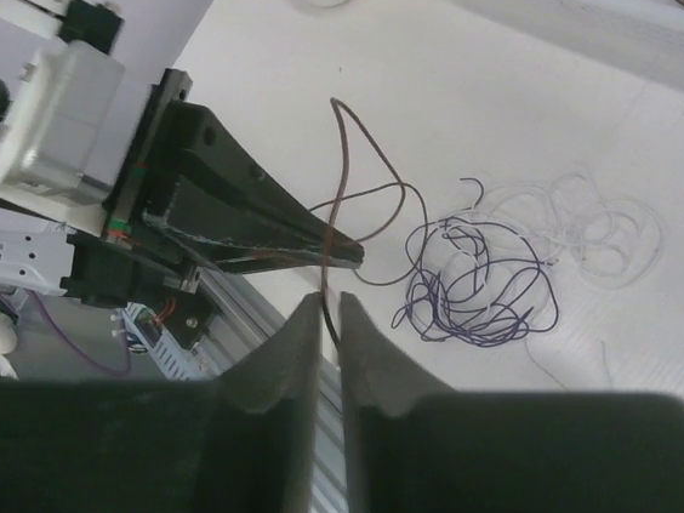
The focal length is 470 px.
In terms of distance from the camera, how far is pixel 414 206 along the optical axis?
48.8cm

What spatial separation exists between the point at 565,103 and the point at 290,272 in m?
0.33

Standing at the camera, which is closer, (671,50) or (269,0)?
(671,50)

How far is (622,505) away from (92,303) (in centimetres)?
55.2

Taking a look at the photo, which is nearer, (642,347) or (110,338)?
(642,347)

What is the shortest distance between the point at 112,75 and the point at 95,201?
0.06 metres

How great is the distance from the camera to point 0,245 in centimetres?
44.0

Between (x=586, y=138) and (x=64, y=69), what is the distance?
1.385ft

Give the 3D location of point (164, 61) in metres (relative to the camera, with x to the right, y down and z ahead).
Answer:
(-0.296, -0.325, 0.772)

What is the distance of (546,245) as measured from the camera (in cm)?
42.2

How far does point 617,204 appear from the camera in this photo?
0.40 meters

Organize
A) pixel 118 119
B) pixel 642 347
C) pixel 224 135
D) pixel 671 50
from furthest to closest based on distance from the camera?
pixel 671 50 > pixel 642 347 > pixel 224 135 > pixel 118 119

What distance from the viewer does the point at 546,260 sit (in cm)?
41.9

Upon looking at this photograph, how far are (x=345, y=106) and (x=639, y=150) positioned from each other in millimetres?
303

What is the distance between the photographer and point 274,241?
0.23 m

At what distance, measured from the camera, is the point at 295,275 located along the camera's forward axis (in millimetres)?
538

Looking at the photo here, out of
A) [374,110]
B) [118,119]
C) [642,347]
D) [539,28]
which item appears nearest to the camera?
[118,119]

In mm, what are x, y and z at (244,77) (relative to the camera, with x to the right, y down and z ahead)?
(-135, -247, 644)

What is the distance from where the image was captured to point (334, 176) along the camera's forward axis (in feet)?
1.78

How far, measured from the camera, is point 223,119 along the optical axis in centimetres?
64.6

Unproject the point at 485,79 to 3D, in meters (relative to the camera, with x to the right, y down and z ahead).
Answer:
(0.146, -0.180, 0.481)

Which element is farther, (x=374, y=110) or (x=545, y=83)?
(x=374, y=110)

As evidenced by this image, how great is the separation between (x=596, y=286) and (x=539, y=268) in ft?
0.15
